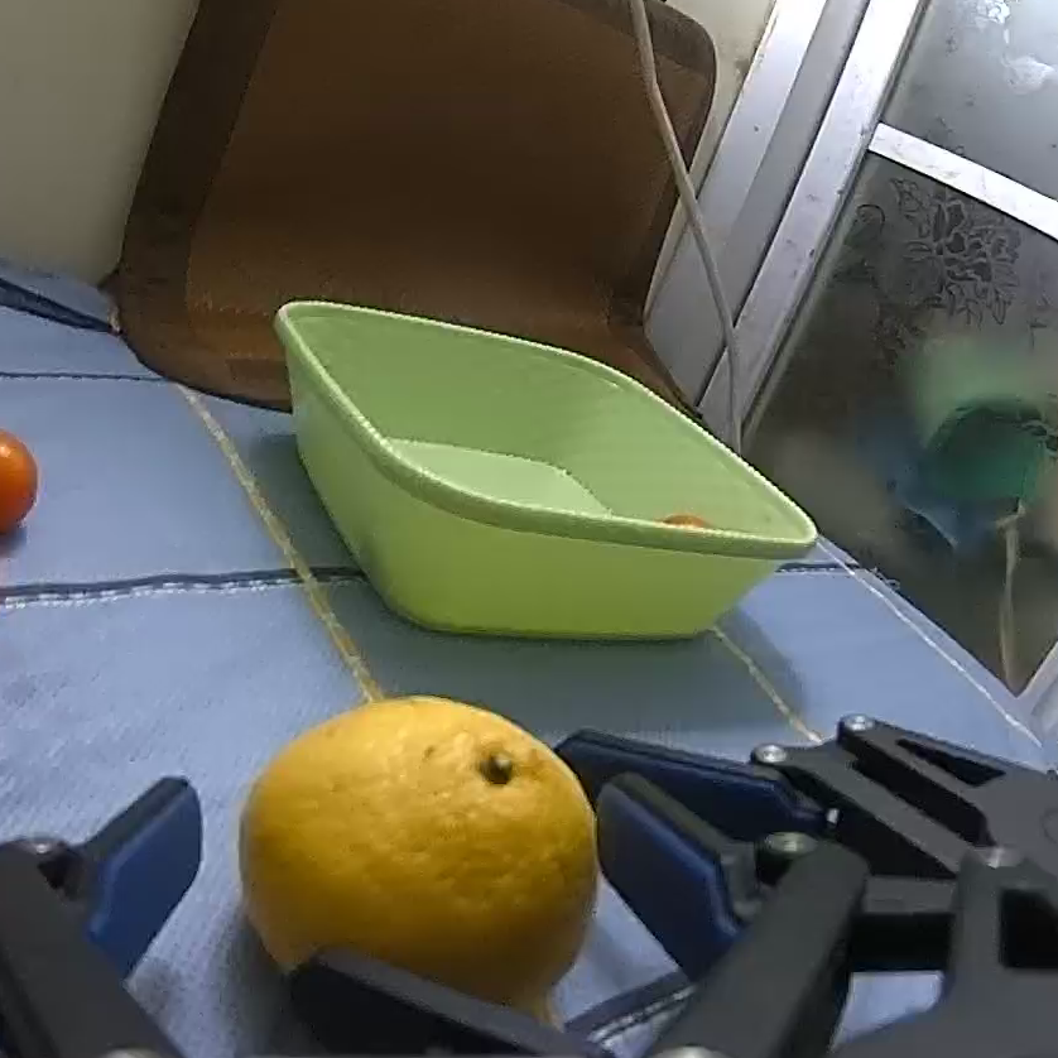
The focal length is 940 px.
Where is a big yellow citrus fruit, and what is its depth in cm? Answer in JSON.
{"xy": [422, 835], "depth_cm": 13.5}
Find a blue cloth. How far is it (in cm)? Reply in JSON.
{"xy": [148, 635], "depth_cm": 24.6}
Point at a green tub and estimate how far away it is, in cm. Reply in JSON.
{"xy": [568, 481], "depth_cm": 43.3}
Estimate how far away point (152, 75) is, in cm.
43.1
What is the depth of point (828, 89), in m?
0.593
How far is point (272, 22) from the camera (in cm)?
41.9
